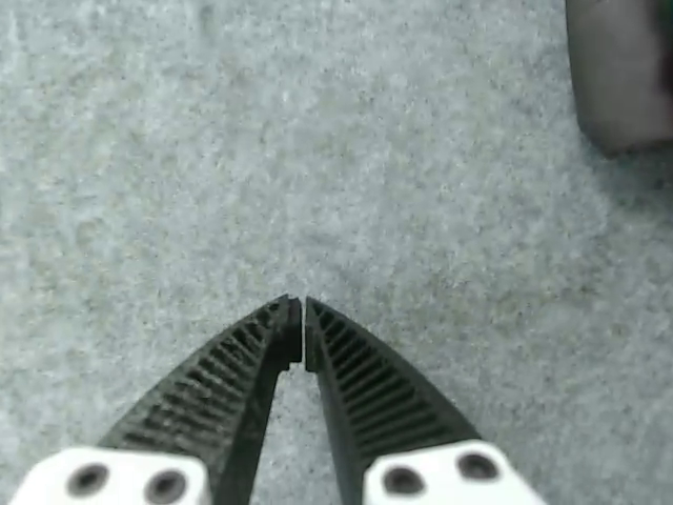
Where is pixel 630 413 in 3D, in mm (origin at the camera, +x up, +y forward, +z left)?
(-46, 133, -83)

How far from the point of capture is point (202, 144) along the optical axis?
143 millimetres

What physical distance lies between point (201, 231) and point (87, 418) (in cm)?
6.3

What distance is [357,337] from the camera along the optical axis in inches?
4.39

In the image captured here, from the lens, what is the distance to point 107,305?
14.1 cm

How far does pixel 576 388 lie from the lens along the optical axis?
0.134m

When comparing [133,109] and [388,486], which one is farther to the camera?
[133,109]

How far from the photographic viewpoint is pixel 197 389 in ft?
0.308

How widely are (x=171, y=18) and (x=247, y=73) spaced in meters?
0.029

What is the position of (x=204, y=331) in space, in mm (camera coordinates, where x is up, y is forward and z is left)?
(-25, 139, 37)

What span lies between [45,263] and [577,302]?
0.155 m

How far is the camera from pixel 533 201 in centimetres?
13.8

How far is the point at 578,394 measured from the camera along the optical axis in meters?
0.134

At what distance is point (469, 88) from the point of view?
0.464 feet

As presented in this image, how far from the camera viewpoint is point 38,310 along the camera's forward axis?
0.141m

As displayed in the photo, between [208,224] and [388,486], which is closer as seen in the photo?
[388,486]

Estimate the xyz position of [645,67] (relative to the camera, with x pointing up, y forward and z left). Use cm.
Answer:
(4.3, 11.5, -7.5)

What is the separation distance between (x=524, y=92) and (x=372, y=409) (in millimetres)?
103

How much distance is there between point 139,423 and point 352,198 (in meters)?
0.082

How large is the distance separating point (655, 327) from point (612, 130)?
58mm

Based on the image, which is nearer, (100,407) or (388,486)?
(388,486)
